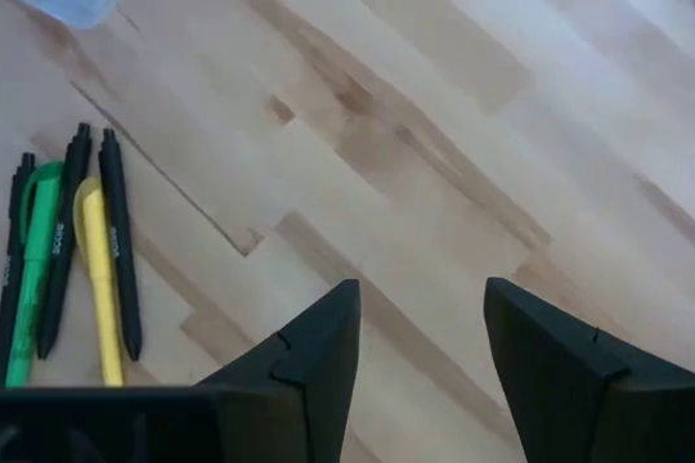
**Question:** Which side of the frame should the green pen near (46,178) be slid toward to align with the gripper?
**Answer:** right

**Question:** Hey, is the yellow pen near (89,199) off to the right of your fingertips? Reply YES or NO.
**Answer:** NO.

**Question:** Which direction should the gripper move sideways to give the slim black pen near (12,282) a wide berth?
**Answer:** right

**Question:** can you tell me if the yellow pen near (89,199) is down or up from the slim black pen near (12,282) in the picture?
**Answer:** up

